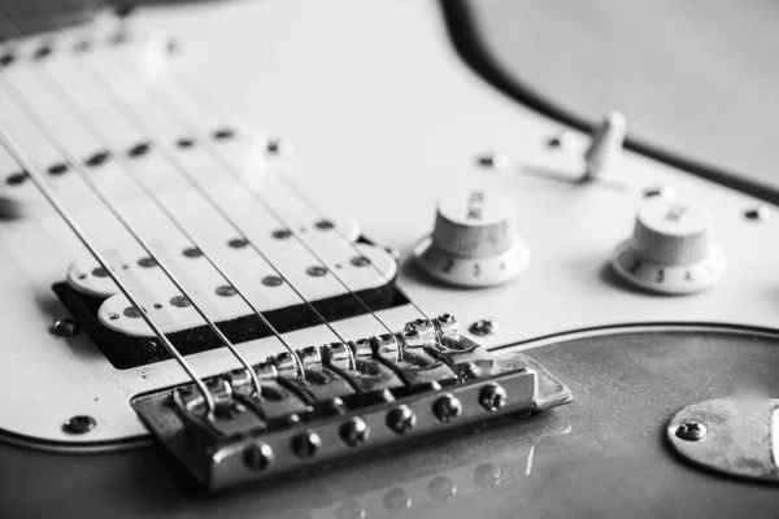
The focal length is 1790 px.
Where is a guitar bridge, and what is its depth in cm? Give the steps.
Location: (343, 404)
Edge pixels: (156, 435), (542, 369)
Span in pixels = sqrt((542 - 156)^2 + (435 - 369)^2) = 392 px
True span ≈ 7.1 cm
Depth = focal length * true span / span in pixels = 1790 * 7.1 / 392 = 32.4 cm
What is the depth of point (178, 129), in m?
0.44
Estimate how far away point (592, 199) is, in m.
0.42
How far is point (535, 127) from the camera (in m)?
0.46
